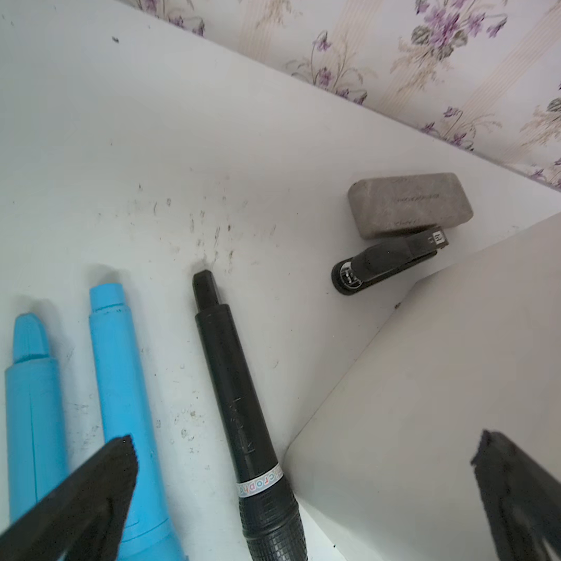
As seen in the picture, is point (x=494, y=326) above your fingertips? yes
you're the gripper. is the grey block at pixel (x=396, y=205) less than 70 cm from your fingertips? yes
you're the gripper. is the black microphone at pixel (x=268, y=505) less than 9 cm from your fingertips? no
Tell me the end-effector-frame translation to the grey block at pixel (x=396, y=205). right by 10.4 cm, down by 5.1 cm, forward by 33.5 cm
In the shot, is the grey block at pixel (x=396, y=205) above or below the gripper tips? above
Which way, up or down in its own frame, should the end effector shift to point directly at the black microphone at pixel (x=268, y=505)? down
